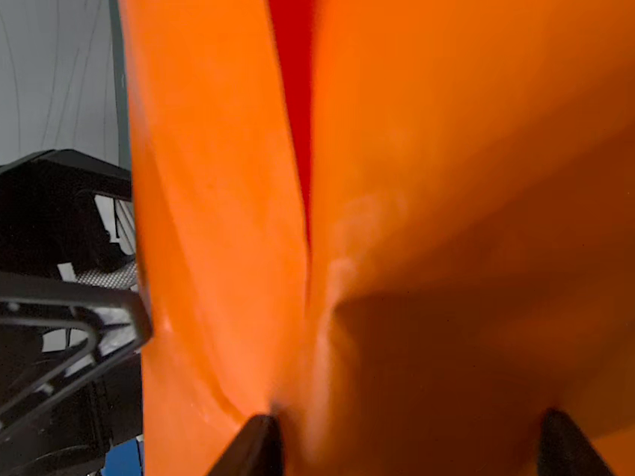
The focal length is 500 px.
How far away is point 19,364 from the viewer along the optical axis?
0.18 m

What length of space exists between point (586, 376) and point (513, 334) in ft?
0.07

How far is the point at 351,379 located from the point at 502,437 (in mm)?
30

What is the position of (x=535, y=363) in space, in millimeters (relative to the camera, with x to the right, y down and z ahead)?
(37, 19, 82)

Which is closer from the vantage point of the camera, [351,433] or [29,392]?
[351,433]

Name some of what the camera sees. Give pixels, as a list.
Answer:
- paper (521,34)

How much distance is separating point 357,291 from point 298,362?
20mm

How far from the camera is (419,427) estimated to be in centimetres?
8.4

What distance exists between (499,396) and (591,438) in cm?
3.1

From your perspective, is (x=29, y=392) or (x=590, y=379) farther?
(x=29, y=392)

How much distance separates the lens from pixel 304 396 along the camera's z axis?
3.48 inches

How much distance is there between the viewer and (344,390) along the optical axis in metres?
0.08

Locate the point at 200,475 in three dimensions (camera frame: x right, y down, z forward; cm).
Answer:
(-2.9, 5.8, 15.1)

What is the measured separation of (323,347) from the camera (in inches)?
3.20

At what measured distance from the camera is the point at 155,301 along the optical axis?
159 mm

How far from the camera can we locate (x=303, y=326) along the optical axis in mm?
86

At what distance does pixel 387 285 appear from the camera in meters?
0.07
